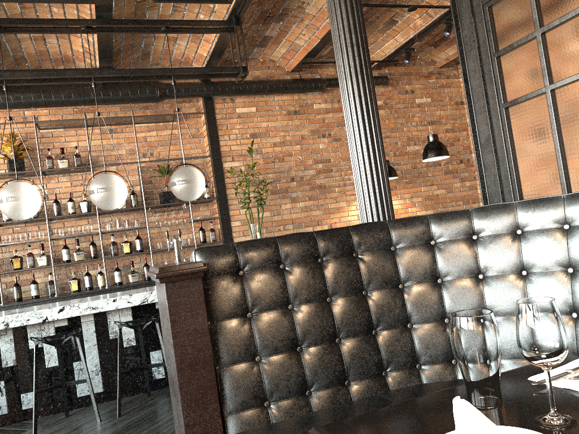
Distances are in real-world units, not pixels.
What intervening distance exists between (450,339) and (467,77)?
178 cm

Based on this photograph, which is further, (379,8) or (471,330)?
(379,8)

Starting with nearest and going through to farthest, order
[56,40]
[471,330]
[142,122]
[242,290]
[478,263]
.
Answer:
[471,330] < [242,290] < [478,263] < [56,40] < [142,122]

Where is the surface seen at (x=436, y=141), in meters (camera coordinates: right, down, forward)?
(1.53, -0.79, 5.24)

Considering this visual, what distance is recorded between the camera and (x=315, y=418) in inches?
74.4

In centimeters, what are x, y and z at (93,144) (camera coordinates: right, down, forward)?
(-254, -94, 651)

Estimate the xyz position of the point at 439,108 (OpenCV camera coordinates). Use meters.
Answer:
(2.36, -1.71, 7.87)

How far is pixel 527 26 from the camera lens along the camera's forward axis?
2703mm

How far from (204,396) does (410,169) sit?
6308 millimetres

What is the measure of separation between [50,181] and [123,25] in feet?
8.36

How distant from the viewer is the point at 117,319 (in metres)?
4.43

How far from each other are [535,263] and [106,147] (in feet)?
18.9

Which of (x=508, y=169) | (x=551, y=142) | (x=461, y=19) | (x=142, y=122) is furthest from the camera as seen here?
(x=142, y=122)

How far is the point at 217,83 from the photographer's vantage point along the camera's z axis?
21.2 feet

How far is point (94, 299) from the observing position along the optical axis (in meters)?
4.32

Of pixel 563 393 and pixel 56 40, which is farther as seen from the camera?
pixel 56 40

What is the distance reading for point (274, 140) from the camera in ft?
22.7

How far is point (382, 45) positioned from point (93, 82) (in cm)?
393

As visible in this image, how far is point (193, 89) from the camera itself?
634cm

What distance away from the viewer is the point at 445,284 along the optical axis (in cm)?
221

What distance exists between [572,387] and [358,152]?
1.87 m

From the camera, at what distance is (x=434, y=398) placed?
4.02 ft

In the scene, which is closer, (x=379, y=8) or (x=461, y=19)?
(x=461, y=19)
